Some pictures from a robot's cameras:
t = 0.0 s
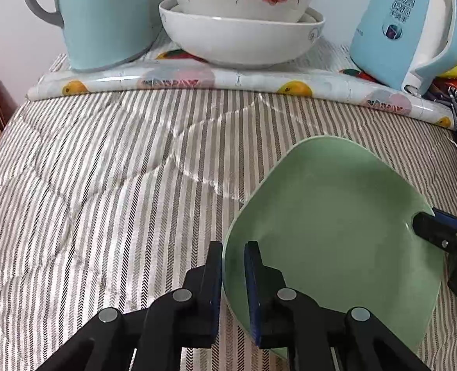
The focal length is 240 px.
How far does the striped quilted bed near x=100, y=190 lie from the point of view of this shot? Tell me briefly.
It's 17.5cm away.
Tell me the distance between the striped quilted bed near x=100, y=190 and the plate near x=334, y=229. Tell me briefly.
Roughly 18.0cm in a straight line.
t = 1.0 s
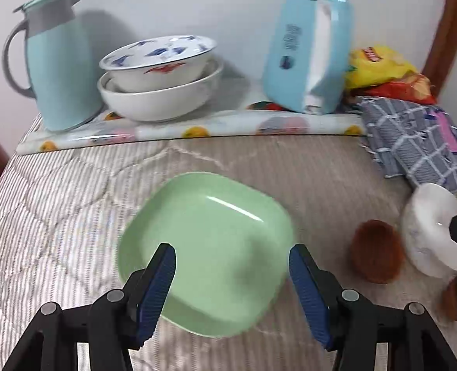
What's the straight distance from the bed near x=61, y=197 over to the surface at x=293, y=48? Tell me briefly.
Somewhere around 39.4cm.
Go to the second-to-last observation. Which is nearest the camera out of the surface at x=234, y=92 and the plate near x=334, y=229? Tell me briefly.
The plate near x=334, y=229 is in front.
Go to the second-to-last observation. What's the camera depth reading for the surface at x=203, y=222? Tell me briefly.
Maybe 16.8cm.
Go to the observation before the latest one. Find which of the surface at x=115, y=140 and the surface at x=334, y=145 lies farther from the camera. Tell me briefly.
The surface at x=115, y=140 is further away.
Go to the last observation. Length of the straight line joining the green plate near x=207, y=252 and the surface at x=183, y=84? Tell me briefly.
About 20.1cm, straight-line.
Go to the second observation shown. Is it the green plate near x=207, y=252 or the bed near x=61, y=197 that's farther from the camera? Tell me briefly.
The bed lies farther out.
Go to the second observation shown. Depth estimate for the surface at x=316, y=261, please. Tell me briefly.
About 23.3cm.
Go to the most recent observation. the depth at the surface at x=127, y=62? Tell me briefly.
About 35.4cm.
